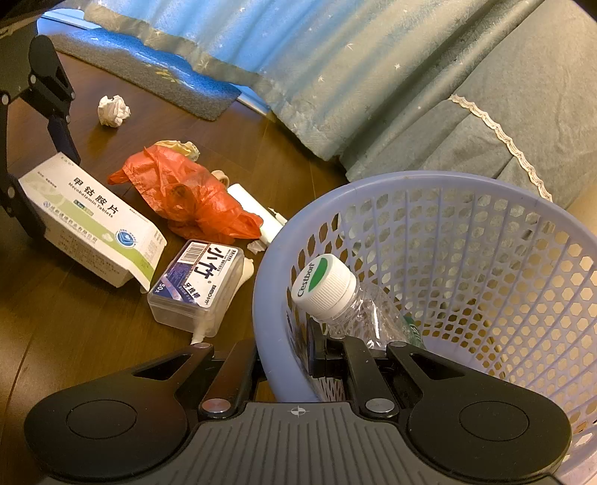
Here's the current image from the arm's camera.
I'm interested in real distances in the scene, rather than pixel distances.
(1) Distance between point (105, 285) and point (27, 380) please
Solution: about 11.1 cm
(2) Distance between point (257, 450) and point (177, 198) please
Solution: about 28.1 cm
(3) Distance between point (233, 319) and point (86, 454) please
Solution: about 25.0 cm
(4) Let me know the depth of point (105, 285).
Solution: about 23.1 cm
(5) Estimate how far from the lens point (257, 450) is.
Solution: about 5.2 cm
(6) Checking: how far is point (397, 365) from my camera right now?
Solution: about 8.9 cm
